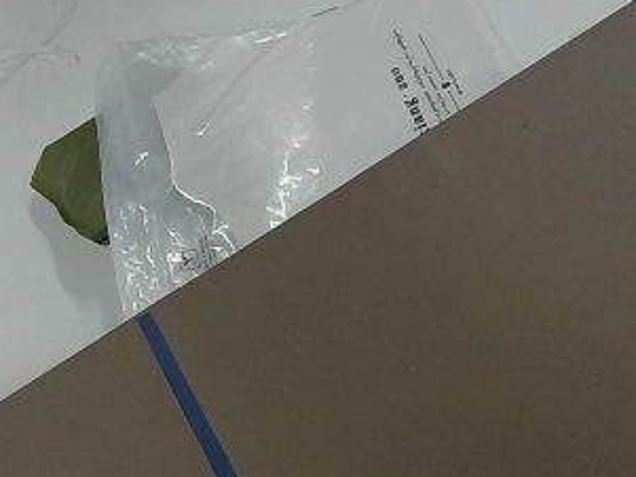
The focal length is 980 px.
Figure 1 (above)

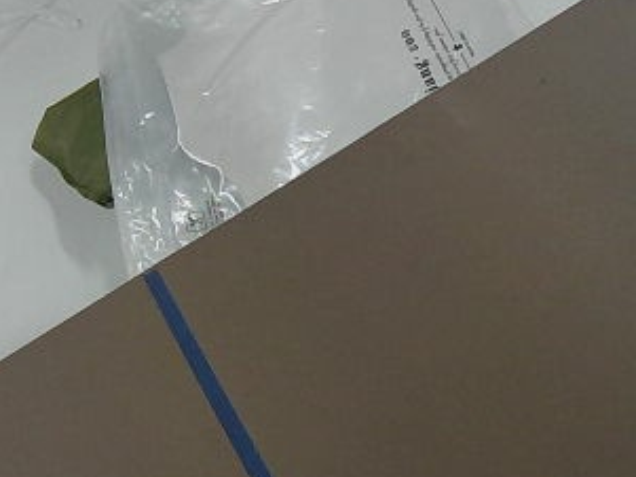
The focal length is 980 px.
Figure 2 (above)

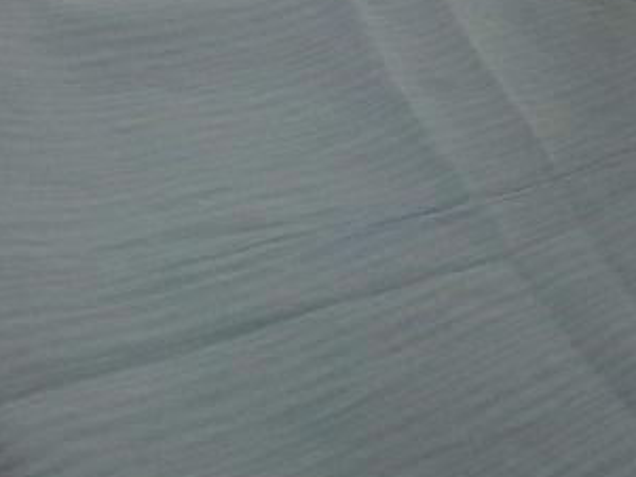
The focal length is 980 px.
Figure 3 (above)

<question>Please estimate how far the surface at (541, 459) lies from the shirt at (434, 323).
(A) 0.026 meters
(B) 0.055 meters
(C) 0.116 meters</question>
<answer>(B) 0.055 meters</answer>
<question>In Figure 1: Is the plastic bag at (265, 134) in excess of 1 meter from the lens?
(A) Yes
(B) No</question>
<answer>(B) No</answer>
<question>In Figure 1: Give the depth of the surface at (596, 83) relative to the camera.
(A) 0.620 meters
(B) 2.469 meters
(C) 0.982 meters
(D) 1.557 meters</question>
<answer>(A) 0.620 meters</answer>
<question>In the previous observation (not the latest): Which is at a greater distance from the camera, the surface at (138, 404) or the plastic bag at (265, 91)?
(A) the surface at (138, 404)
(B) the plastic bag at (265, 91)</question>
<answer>(B) the plastic bag at (265, 91)</answer>
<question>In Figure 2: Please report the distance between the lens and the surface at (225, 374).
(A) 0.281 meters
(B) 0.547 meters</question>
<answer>(B) 0.547 meters</answer>
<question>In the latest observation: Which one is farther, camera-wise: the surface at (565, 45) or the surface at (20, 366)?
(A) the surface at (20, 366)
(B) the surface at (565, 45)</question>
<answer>(B) the surface at (565, 45)</answer>
